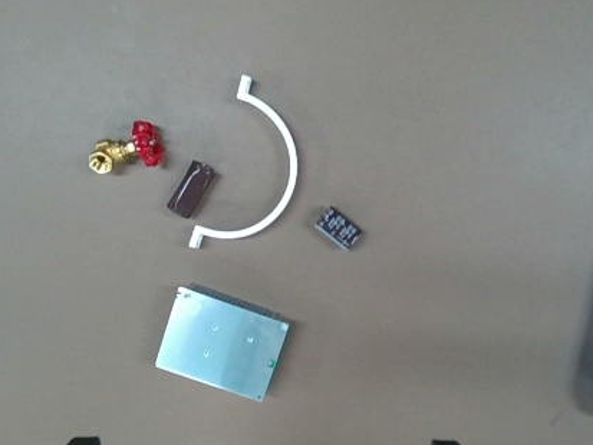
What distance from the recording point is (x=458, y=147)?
0.632 meters

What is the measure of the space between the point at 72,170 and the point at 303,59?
0.292 meters

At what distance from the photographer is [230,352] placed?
622mm

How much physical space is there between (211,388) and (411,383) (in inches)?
9.47

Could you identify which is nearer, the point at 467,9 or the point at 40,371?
the point at 467,9

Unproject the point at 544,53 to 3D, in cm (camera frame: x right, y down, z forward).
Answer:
(27.3, -18.5, 62.1)

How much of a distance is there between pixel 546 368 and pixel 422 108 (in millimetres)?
340

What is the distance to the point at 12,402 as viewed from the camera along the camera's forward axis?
670mm

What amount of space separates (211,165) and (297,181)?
3.92 inches

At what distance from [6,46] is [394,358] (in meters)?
0.569

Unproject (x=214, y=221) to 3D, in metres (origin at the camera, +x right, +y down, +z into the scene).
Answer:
(-0.094, 0.000, 0.646)

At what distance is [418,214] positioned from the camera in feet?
2.097

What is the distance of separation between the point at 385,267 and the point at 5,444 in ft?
1.703

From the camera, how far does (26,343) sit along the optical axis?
66.4 cm

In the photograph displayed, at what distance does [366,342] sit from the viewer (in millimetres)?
652

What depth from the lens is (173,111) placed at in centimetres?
63.7

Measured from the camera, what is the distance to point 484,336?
64.8 centimetres

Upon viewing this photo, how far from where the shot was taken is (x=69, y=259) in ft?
2.146

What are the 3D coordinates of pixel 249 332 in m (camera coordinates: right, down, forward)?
(-0.053, 0.124, 0.619)
